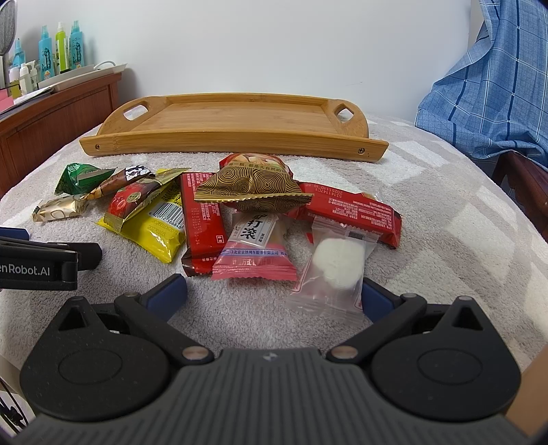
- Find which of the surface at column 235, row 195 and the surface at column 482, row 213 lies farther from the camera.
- the surface at column 482, row 213
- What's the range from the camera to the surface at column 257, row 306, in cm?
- 13.8 centimetres
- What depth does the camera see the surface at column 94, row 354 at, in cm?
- 4.6 centimetres
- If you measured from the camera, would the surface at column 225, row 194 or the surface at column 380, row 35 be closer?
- the surface at column 225, row 194
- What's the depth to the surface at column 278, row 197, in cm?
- 14.1 centimetres
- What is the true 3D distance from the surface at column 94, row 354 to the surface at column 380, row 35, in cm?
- 77.9 centimetres
